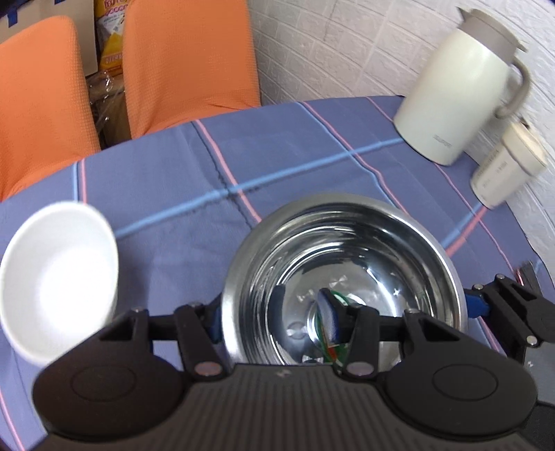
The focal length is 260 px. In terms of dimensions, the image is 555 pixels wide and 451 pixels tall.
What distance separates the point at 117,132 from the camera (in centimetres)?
68.7

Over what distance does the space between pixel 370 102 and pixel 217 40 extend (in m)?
0.45

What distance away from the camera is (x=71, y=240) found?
0.15 metres

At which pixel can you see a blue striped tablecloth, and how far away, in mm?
[277,166], 268 mm

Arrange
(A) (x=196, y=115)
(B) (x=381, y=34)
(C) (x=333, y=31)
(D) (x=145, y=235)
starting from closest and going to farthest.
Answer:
(D) (x=145, y=235) → (B) (x=381, y=34) → (C) (x=333, y=31) → (A) (x=196, y=115)

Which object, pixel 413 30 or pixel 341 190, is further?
pixel 413 30

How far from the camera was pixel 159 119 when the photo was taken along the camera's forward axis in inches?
22.83

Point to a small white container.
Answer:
(506,170)

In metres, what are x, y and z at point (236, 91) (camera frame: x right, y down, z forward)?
(-0.143, -0.402, 0.657)

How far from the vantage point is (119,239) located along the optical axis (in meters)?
0.19

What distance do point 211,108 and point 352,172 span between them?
21.25 inches

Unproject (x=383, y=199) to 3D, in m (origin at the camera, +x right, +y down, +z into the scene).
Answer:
(0.111, -0.037, 0.280)

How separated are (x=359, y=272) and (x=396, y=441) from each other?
0.483ft

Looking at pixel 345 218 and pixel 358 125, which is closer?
pixel 345 218

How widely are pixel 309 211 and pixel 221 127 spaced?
0.632 ft

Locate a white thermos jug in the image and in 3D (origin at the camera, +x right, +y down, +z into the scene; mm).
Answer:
(457, 93), at (232, -187, 256)

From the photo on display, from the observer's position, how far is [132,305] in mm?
165

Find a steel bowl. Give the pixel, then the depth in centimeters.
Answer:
(364,250), 17.6 centimeters

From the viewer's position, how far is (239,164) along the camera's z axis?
258mm

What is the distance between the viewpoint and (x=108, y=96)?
1.979 feet

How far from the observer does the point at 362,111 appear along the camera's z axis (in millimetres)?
378

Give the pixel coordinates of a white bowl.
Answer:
(58, 277)
